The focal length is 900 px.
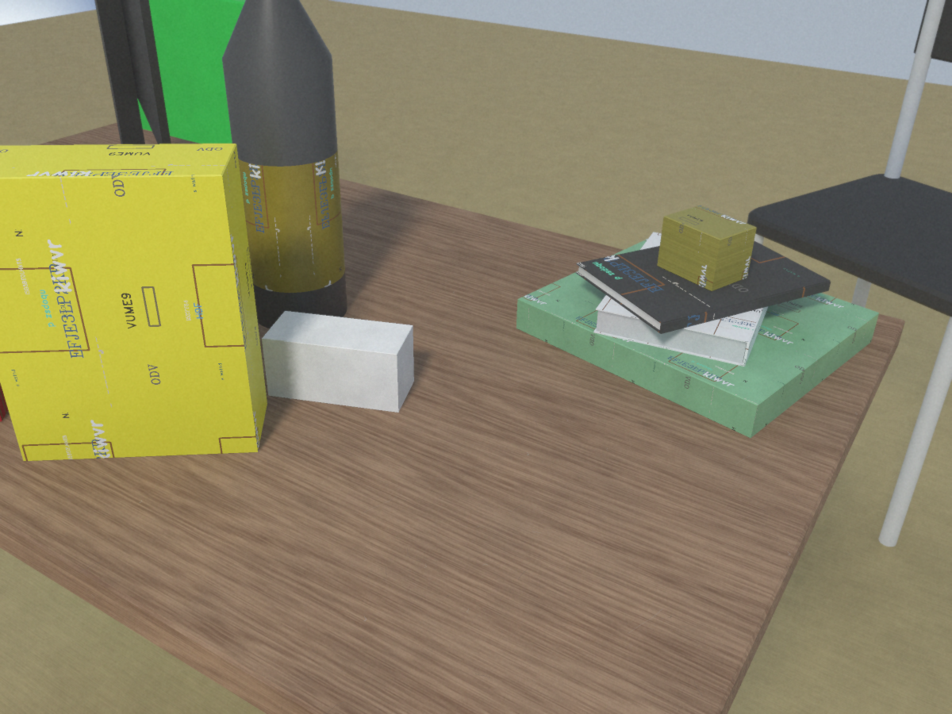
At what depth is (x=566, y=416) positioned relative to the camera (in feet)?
2.330

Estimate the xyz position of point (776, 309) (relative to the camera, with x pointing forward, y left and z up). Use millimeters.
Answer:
(807, -268, 43)

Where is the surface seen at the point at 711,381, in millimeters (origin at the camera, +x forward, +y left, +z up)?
(699, -182, -19)

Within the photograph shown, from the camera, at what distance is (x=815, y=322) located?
786 mm

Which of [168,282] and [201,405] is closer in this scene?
[168,282]

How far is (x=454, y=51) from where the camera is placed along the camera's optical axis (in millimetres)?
4749

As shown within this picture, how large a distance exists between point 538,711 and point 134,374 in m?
0.350

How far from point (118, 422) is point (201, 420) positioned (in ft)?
0.186

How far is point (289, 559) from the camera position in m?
0.567

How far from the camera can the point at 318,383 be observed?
71.1 centimetres

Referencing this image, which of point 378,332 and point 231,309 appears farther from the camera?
point 378,332

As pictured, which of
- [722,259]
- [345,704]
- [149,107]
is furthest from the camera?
[149,107]

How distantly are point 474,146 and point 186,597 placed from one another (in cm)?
298.0

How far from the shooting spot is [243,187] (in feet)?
2.503

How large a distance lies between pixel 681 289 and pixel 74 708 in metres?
0.996

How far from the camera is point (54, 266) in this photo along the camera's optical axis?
57.4 cm

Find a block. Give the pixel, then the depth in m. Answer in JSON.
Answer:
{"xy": [339, 360], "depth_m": 0.696}

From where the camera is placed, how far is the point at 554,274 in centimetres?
93.3
